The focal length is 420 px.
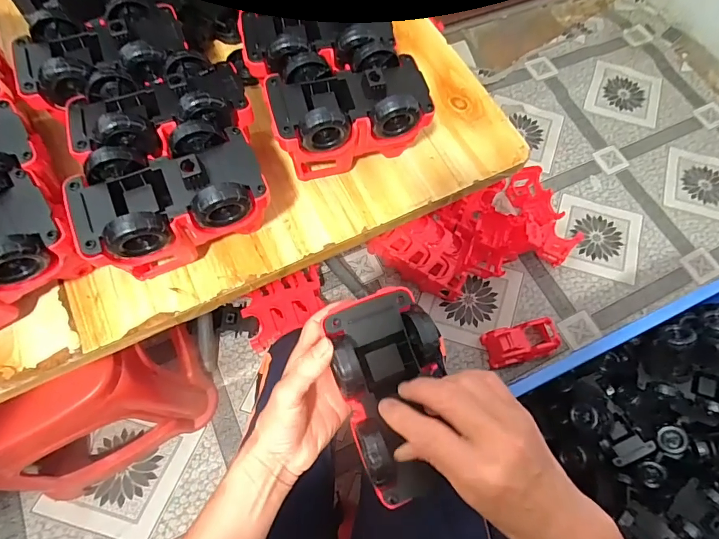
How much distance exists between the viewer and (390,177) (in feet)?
1.543

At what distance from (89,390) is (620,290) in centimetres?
111.0

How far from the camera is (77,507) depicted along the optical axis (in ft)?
2.575

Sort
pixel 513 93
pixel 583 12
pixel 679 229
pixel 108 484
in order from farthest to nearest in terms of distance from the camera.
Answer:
pixel 583 12
pixel 513 93
pixel 679 229
pixel 108 484

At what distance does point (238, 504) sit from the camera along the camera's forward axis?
0.324 m

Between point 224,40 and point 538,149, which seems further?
point 538,149

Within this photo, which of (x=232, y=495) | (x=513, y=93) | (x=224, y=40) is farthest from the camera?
(x=513, y=93)

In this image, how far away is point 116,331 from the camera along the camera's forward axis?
0.385 metres

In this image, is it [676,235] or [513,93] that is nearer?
[676,235]

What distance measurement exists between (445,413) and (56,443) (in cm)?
61.8

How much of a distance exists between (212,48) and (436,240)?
0.629m

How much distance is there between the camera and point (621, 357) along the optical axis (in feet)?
2.503

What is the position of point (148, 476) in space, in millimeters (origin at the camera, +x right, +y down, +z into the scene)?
(-407, 399, 807)

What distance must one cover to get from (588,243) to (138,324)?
1.067m

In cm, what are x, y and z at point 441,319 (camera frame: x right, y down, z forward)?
(19.0, 11.6, 97.6)

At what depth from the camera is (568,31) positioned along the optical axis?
1.351 m

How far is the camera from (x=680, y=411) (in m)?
0.675

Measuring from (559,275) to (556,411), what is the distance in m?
0.395

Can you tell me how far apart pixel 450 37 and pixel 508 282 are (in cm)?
83.3

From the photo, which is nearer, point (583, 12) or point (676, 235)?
point (676, 235)

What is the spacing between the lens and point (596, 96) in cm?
127.3

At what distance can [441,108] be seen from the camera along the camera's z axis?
1.682 ft

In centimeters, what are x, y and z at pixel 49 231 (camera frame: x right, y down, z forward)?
(-23.9, -2.9, 32.3)
